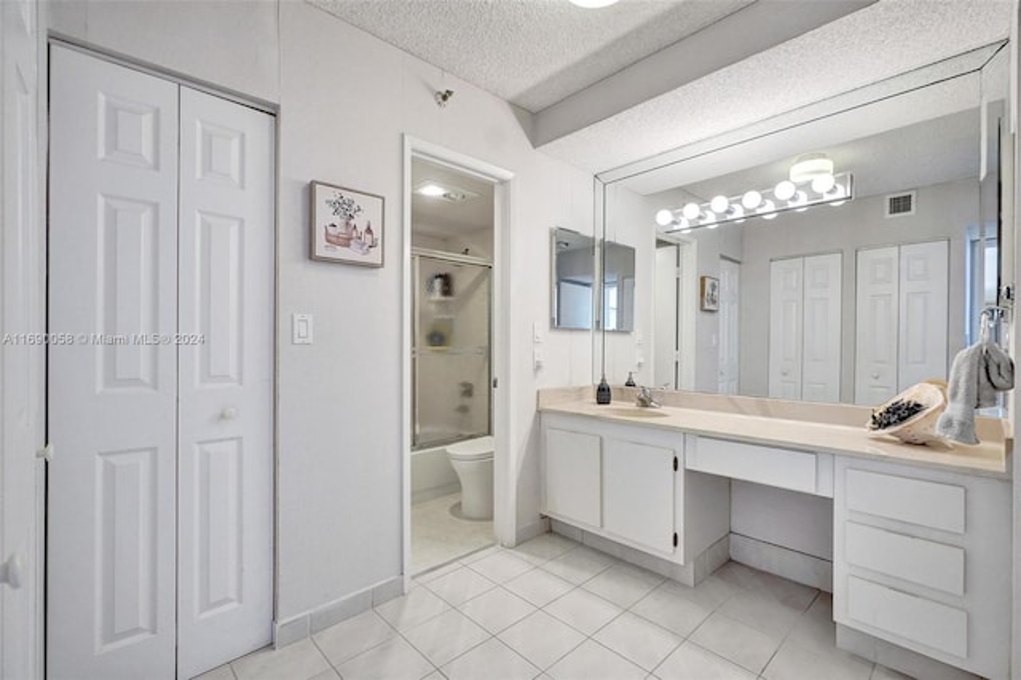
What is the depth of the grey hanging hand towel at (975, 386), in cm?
145.6
